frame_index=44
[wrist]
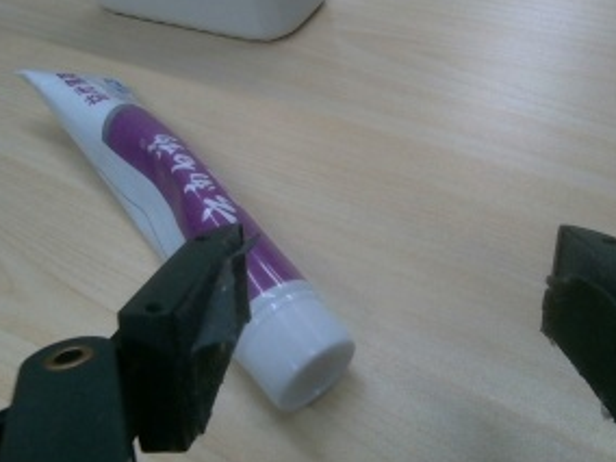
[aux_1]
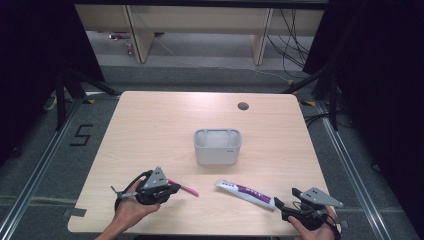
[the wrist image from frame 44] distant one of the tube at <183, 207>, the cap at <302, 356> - The tube.
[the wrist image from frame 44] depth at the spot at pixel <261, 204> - 19.0 cm.
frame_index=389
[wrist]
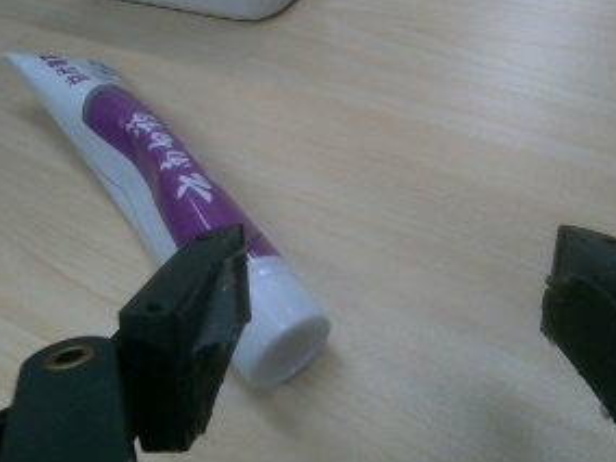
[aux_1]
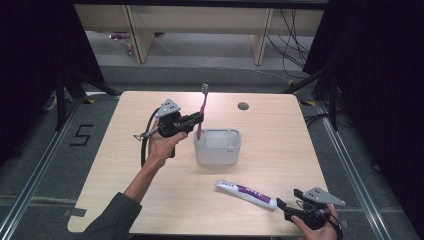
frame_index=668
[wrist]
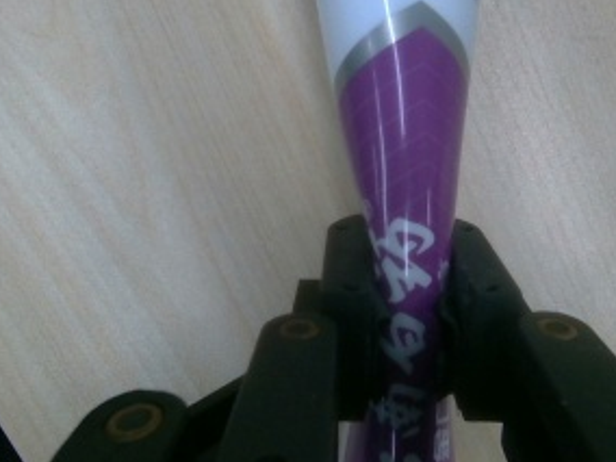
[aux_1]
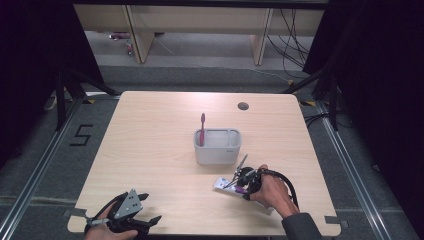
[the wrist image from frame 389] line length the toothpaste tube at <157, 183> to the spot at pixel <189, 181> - 1.3 cm.
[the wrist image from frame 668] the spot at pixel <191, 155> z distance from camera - 11.5 cm.
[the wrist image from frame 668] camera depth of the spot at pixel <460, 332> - 7.4 cm.
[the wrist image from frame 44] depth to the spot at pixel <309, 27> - 26.4 cm.
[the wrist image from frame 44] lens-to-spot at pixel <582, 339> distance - 8.0 cm.
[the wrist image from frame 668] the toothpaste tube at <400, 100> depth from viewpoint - 7.2 cm.
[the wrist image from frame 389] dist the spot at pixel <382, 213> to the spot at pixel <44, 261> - 12.5 cm.
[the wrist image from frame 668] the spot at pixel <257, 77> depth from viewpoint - 10.9 cm.
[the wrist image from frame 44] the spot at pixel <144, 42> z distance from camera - 27.4 cm.
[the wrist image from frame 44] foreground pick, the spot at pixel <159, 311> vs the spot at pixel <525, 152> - The spot at pixel <159, 311>.
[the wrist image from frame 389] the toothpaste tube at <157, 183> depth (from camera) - 15.2 cm.
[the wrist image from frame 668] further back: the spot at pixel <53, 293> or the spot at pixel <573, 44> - The spot at pixel <53, 293>.
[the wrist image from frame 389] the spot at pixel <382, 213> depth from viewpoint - 17.0 cm.
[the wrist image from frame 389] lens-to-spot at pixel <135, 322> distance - 6.7 cm.
